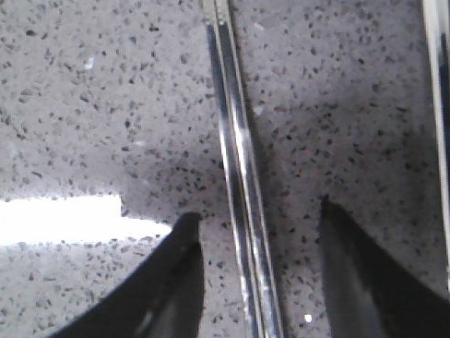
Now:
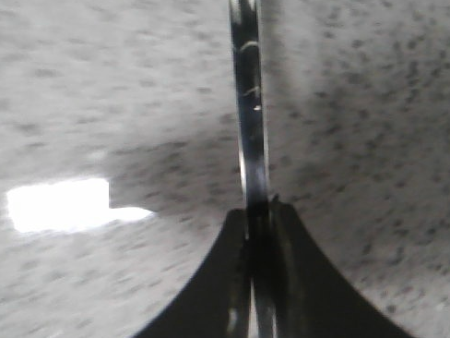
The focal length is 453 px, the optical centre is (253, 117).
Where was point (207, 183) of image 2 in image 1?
[353, 141]
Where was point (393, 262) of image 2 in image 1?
out of view
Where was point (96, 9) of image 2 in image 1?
out of view
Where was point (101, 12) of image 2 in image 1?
out of view
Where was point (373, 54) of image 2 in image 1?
out of view
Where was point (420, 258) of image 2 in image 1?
out of view
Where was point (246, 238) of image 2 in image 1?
on the gripper
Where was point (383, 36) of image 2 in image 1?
out of view
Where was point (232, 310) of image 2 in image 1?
on the gripper
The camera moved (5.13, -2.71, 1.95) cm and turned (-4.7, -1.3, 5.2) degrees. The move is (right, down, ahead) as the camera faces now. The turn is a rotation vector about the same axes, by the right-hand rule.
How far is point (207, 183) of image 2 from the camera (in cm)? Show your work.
In image 1: (353, 141)
Lens distortion: small
Without the rotation = (353, 141) rotated by (4.7, 1.3, -5.2) degrees = (364, 94)
Disparity in x = 364 − 207 = 157 px
Pixels from centre = 364 − 253 = 111 px
Depth = (focal length × move right − pixels from centre × move ahead) / disparity = (453 × 5.13 − 111 × 1.95) / 157 = (2323.89 − 216.45) / 157 = 2107.44 / 157 = 13.4 cm
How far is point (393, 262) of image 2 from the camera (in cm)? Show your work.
In image 1: out of view, so can't triangulate
Depth ≈ 13.7 cm
